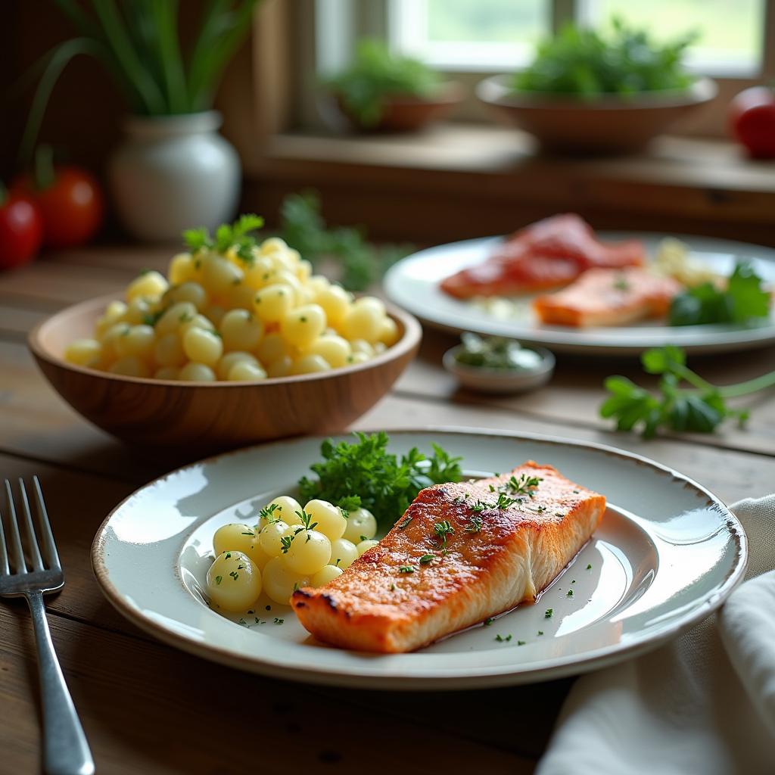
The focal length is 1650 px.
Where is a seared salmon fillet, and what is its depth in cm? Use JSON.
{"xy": [455, 560], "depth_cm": 74.1}
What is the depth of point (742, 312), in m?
1.15
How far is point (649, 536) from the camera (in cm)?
80.3
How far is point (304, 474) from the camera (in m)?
0.88
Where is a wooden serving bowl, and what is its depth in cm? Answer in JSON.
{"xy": [214, 403], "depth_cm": 88.1}
